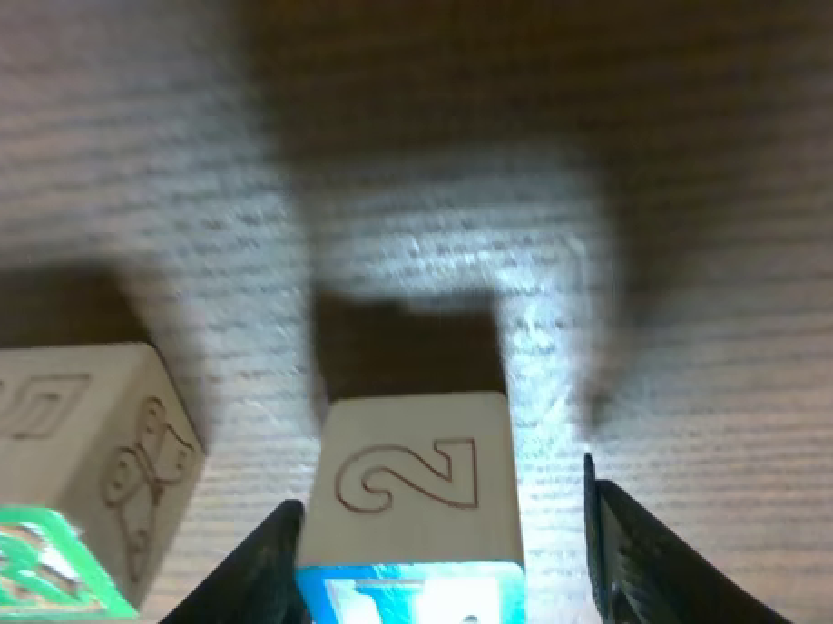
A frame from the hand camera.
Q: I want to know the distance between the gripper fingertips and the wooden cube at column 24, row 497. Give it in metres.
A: 0.056
